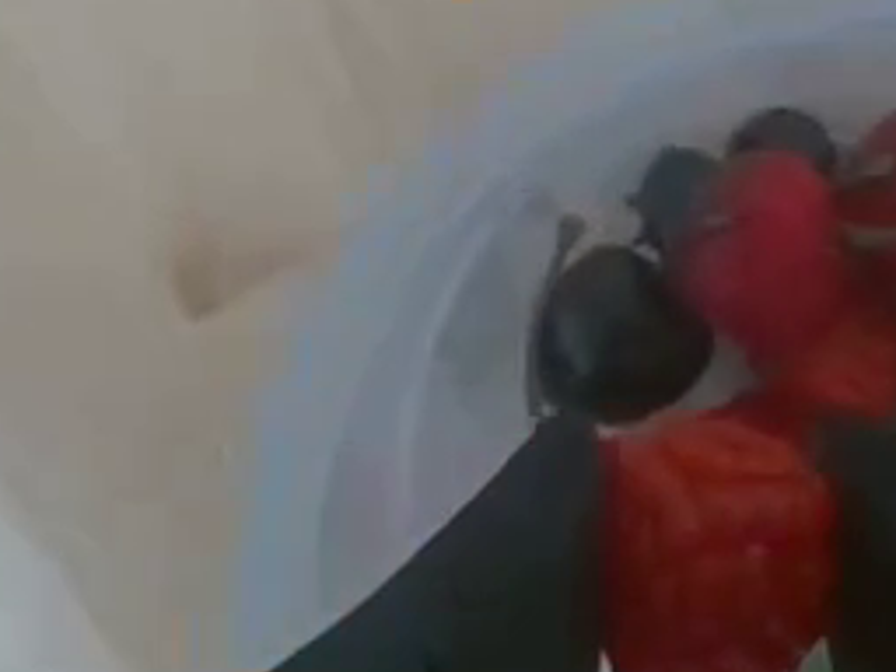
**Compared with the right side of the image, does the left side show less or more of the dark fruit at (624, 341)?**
less

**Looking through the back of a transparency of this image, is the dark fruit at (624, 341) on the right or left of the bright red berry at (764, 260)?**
right

